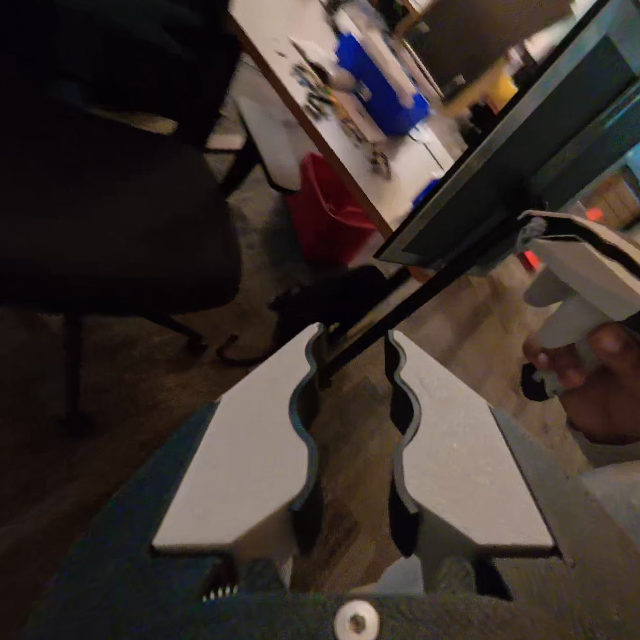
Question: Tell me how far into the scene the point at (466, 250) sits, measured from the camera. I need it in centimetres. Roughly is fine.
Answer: It's 50 centimetres away.

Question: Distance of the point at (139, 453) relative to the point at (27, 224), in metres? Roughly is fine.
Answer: Around 0.63 metres.

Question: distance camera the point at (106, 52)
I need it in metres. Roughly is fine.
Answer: I'd estimate 0.85 metres.

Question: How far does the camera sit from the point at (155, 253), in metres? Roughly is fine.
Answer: 0.75 metres or so.

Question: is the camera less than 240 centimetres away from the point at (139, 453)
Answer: Yes.

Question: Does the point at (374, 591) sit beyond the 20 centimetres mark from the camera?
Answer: Yes.

